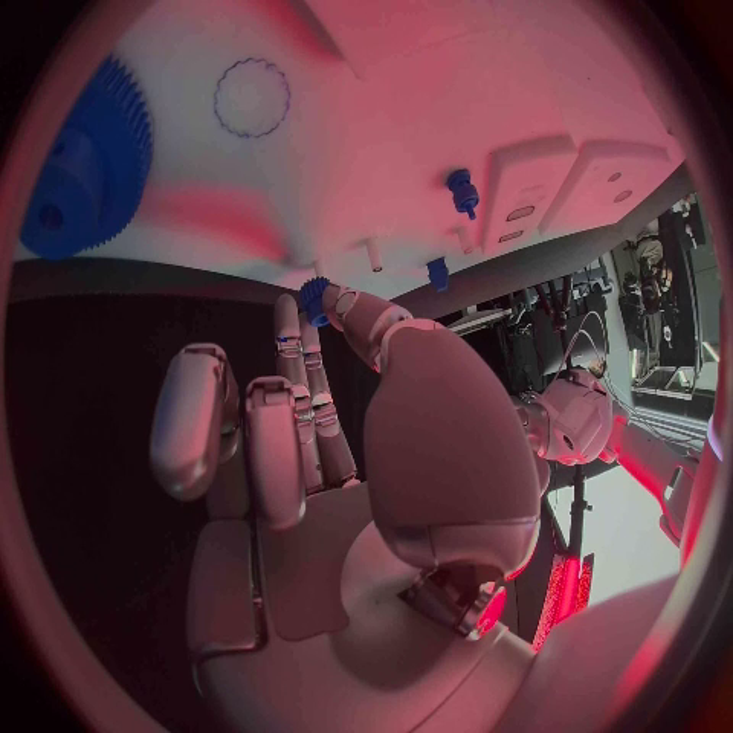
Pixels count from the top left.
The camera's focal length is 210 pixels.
(1) Looking at this photo, what's the depth of pixel 203,225? Measure in cm.
Solution: Looking through the camera, pixel 203,225 is about 7.5 cm away.
(2) checking depth order, pixel 443,170 or pixel 309,147 nearer the camera?
Solution: Between pixel 309,147 and pixel 443,170, the nearer to the camera turns out to be pixel 309,147.
(3) Is pixel 446,254 in excess of 40 cm from the lens?
Solution: no
(4) What is the depth value of pixel 249,245? Measure in cm.
Solution: The scene depth at pixel 249,245 is 10.3 cm.
(5) Given 20 cm, is pixel 283,255 nearer the camera than that?
Solution: yes
(6) how far apart pixel 443,170 and pixel 203,225
Measure in cm.
Solution: The segment joining pixel 443,170 and pixel 203,225 has a length of 12.2 cm.
